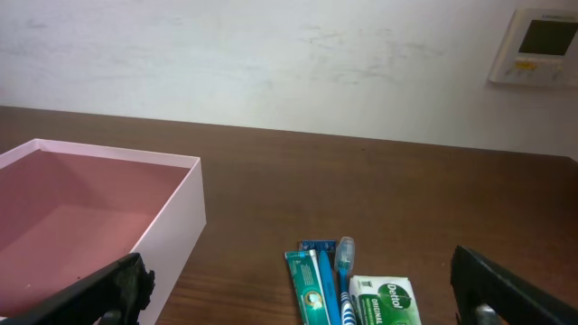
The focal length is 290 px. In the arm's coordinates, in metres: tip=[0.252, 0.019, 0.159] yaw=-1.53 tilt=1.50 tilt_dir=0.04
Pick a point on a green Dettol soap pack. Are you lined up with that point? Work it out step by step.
Green Dettol soap pack: pixel (382, 293)
Going straight down, the gripper lands: below the picture
Offset right in the picture ≈ 0.092 m
Offset up in the picture ≈ 0.099 m
Picture right, in the arm's axes = (cos(yaw), sin(yaw)) = (cos(-1.53), sin(-1.53)) = (0.041, -0.999)
Picture up, in the arm's axes = (-sin(yaw), cos(yaw)) = (0.999, 0.041)
Move = offset right × picture right + offset up × picture up = 0.092 × (0.041, -0.999) + 0.099 × (0.999, 0.041) = (0.103, -0.088) m
New position = tip + move = (0.252, 0.019) + (0.103, -0.088) = (0.355, -0.069) m
Length of the move = √(0.103² + (-0.088)²) = 0.135 m
Lined up (within 0.02 m)? 0.135 ≥ 0.02, so no
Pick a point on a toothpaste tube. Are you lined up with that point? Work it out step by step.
Toothpaste tube: pixel (302, 260)
Going straight down, the gripper lands: below the picture
Offset right in the picture ≈ 0.026 m
Offset up in the picture ≈ 0.152 m
Picture right, in the arm's axes = (cos(yaw), sin(yaw)) = (cos(-1.53), sin(-1.53)) = (0.041, -0.999)
Picture up, in the arm's axes = (-sin(yaw), cos(yaw)) = (0.999, 0.041)
Move = offset right × picture right + offset up × picture up = 0.026 × (0.041, -0.999) + 0.152 × (0.999, 0.041) = (0.153, -0.020) m
New position = tip + move = (0.252, 0.019) + (0.153, -0.020) = (0.405, -0.001) m
Length of the move = √(0.153² + (-0.020)²) = 0.154 m
Lined up (within 0.02 m)? 0.154 ≥ 0.02, so no
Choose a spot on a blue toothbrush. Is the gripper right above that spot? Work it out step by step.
Blue toothbrush: pixel (346, 248)
Going straight down, the gripper lands: below the picture
Offset right in the picture ≈ 0.072 m
Offset up in the picture ≈ 0.159 m
Picture right, in the arm's axes = (cos(yaw), sin(yaw)) = (cos(-1.53), sin(-1.53)) = (0.041, -0.999)
Picture up, in the arm's axes = (-sin(yaw), cos(yaw)) = (0.999, 0.041)
Move = offset right × picture right + offset up × picture up = 0.072 × (0.041, -0.999) + 0.159 × (0.999, 0.041) = (0.162, -0.065) m
New position = tip + move = (0.252, 0.019) + (0.162, -0.065) = (0.414, -0.046) m
Length of the move = √(0.162² + (-0.065)²) = 0.175 m
Lined up (within 0.02 m)? 0.175 ≥ 0.02, so no
